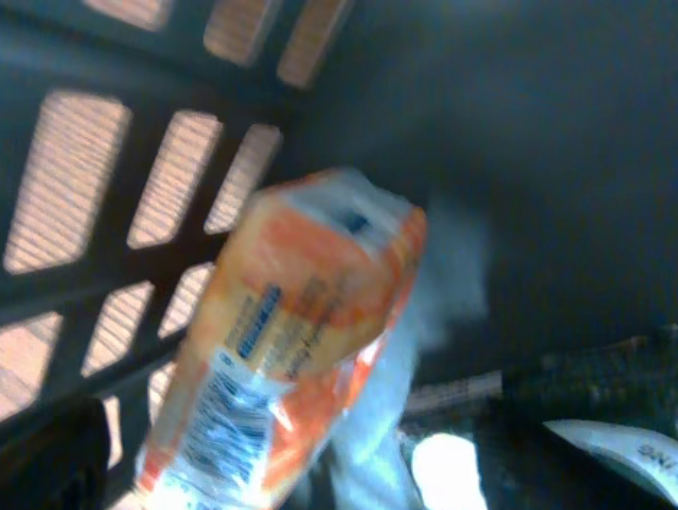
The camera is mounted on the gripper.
Prompt: Give the lateral move that would center the gripper on the green packet. (in mm)
Response: 67 mm to the right

